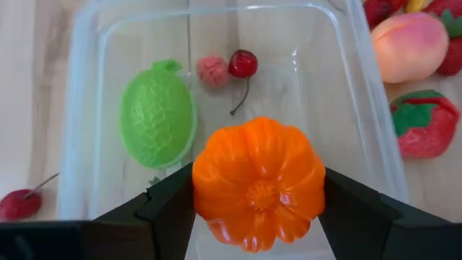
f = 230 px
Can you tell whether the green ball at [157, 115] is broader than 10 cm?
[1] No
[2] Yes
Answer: 1
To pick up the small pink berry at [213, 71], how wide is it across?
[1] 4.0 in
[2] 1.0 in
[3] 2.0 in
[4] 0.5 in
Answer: 2
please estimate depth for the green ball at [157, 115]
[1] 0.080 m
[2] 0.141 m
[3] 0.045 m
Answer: 2
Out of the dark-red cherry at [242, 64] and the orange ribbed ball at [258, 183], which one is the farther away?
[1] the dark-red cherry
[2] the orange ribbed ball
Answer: 1
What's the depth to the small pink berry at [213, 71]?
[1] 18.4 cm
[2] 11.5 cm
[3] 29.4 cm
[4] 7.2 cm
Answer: 1
